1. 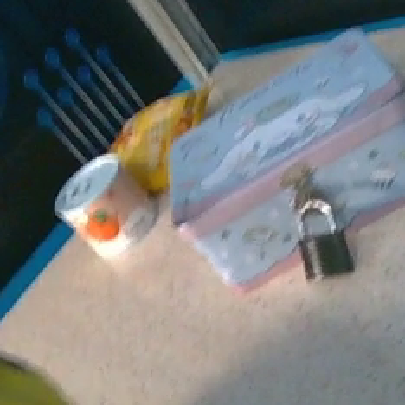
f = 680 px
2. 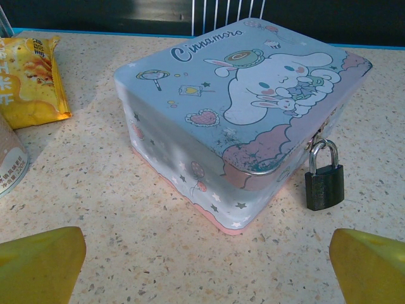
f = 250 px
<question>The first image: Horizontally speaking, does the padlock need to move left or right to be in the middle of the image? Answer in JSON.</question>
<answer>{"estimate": "left"}</answer>
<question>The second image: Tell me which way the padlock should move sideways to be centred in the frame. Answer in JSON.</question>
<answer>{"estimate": "left"}</answer>
